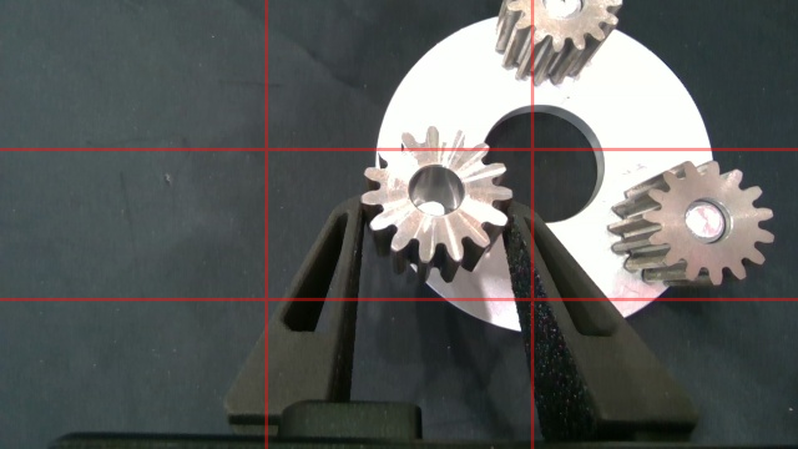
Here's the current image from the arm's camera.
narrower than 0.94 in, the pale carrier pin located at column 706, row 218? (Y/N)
Y

